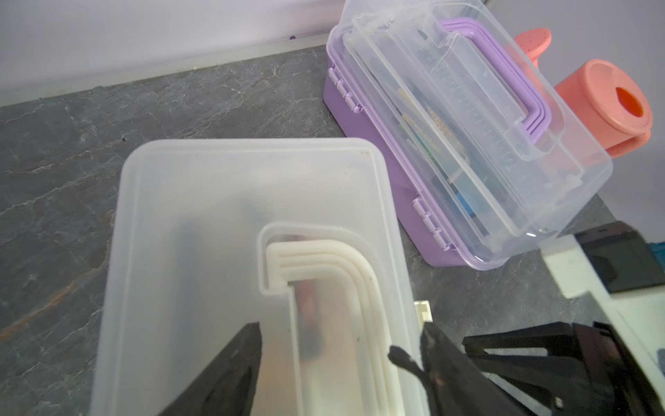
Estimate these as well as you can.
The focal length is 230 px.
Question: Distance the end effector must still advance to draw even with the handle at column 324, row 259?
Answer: 0.033 m

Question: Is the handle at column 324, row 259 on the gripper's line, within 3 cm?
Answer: Yes

